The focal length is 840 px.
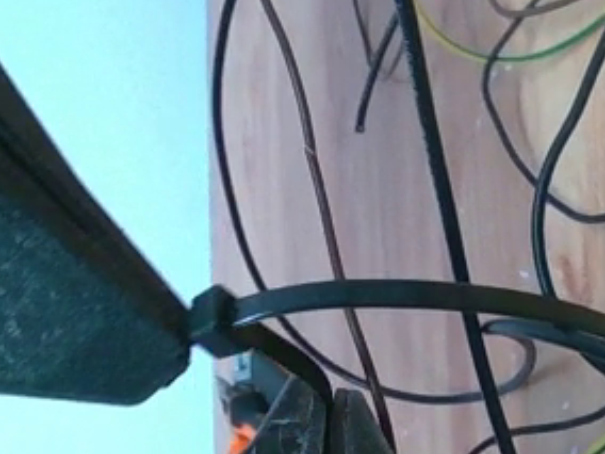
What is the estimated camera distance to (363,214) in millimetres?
327

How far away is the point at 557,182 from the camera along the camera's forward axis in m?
0.195

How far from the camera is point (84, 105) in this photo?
2.289 ft

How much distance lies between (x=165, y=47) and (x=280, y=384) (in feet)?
1.301

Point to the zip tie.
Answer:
(486, 295)

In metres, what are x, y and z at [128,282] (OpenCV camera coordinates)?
(-0.023, 0.008, 0.112)

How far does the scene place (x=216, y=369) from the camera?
63.9 cm

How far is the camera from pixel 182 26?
0.737 meters

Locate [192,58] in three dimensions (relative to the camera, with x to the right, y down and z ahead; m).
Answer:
(-0.094, -0.143, 0.732)

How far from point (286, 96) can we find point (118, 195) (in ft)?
0.923

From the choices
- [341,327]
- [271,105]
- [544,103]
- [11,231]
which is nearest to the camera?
[11,231]

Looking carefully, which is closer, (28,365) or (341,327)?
(28,365)

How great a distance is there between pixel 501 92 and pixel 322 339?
0.178 m

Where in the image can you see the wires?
(416, 52)

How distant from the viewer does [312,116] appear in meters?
0.401

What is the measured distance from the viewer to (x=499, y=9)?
22.5cm

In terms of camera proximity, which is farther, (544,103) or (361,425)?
(544,103)

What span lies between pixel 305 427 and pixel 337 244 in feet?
0.797

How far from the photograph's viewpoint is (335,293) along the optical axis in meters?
0.103
